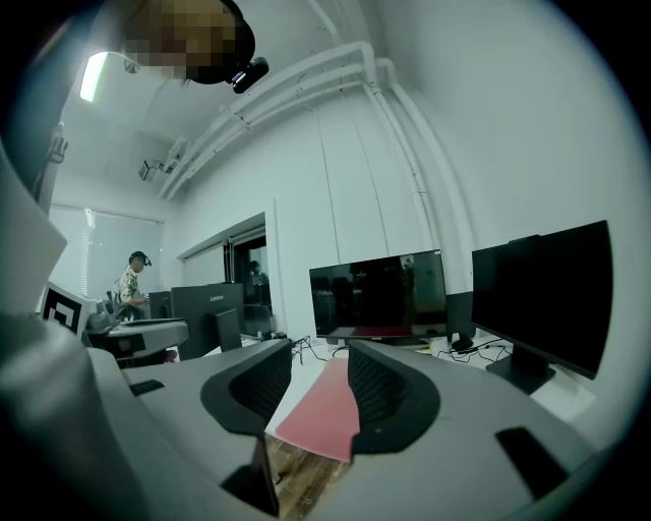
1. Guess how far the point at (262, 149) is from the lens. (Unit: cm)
131.6 cm
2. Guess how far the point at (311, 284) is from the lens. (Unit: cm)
79.1 cm
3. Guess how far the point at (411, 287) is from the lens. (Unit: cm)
59.4 cm
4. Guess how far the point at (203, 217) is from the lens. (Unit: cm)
166.1 cm
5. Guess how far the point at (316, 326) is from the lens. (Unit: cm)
77.3 cm
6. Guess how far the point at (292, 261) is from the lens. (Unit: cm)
110.4 cm
